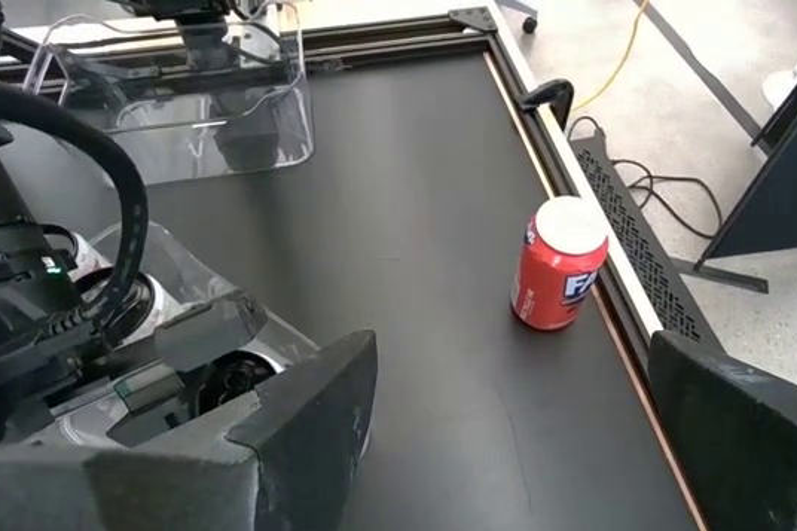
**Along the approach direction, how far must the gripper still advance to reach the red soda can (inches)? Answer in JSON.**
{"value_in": 9.5}

